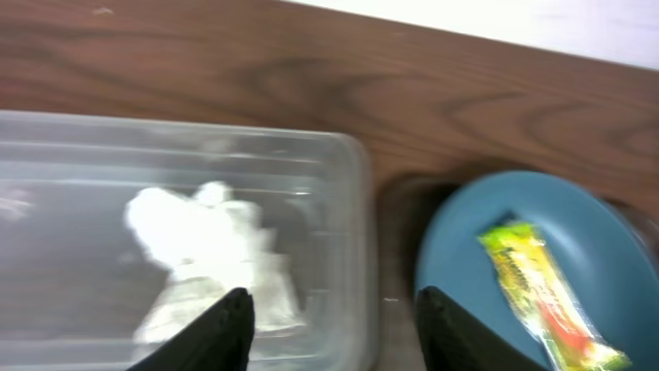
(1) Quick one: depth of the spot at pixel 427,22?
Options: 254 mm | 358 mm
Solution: 358 mm
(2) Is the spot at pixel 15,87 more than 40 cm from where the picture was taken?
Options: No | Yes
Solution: No
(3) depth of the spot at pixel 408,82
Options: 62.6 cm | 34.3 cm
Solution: 34.3 cm
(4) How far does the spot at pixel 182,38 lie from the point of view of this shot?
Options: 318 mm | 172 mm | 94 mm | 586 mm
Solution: 318 mm
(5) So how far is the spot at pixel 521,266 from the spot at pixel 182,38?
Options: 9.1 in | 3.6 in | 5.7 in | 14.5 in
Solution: 14.5 in
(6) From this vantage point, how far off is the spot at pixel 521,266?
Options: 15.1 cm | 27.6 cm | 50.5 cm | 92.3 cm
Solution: 27.6 cm
